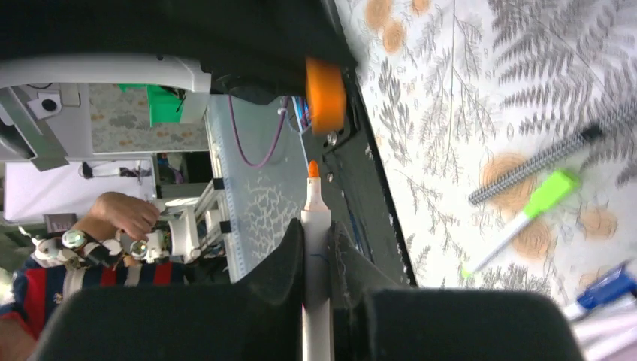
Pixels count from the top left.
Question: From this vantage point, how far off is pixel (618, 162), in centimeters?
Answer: 18.3

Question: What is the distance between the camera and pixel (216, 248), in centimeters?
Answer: 86.8

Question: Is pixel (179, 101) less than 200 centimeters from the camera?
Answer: yes

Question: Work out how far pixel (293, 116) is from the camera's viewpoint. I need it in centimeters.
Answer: 48.4

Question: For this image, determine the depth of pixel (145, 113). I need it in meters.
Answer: 2.085

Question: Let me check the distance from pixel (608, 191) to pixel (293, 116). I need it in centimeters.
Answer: 37.9

